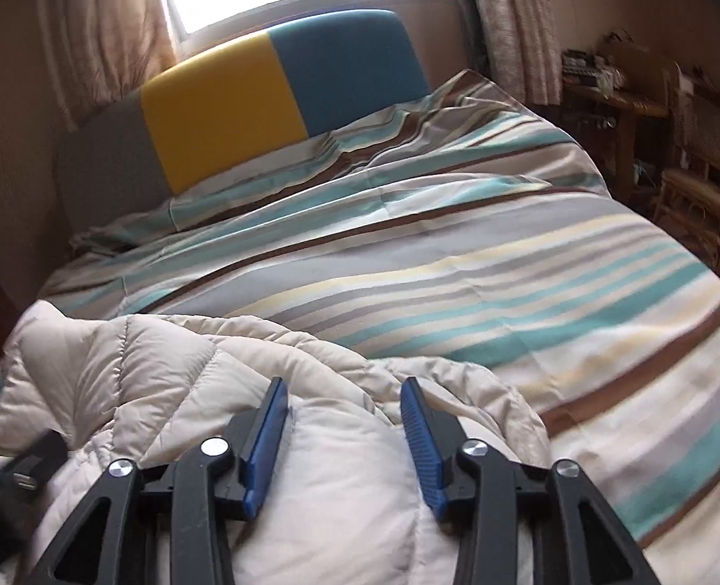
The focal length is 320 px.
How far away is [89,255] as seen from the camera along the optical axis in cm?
60.0

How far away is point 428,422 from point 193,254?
455mm

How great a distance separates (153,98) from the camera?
0.600 metres

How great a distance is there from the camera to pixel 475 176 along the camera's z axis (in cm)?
46.3

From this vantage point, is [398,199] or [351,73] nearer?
[398,199]

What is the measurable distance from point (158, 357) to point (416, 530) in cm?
11.2

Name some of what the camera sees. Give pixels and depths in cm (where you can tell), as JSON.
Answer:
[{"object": "striped duvet", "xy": [473, 271], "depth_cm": 22.5}, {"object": "wooden chair", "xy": [700, 167]}]

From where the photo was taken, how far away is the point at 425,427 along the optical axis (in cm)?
8.7

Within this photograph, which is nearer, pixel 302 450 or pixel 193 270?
pixel 302 450

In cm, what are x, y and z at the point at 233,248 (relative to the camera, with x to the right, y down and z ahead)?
(-17.8, -6.4, 42.8)

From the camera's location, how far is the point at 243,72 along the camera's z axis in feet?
2.092

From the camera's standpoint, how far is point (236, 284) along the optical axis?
27.0 centimetres

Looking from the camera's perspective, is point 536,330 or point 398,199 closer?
point 536,330

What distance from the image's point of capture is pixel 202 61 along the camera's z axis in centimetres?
60.4

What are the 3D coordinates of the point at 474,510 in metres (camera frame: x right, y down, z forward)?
(0.025, 0.045, 0.054)

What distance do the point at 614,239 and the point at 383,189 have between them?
0.327 m

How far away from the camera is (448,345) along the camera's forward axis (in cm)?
18.1

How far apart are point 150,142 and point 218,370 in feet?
2.717
